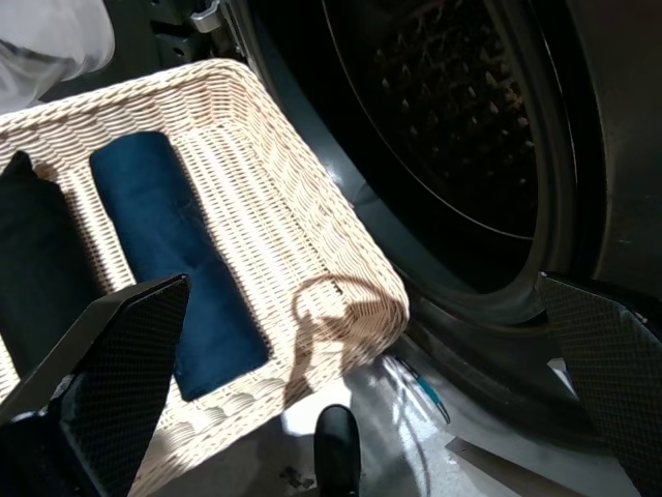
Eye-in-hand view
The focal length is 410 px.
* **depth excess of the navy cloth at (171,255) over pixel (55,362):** 11 inches.
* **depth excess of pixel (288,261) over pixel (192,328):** 3 inches.
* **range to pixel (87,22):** 14 inches.
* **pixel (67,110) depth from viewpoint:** 14 inches.
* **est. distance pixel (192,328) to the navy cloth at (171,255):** 3 inches.
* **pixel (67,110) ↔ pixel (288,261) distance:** 9 inches.
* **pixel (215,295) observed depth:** 14 inches.
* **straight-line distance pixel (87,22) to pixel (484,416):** 19 inches.
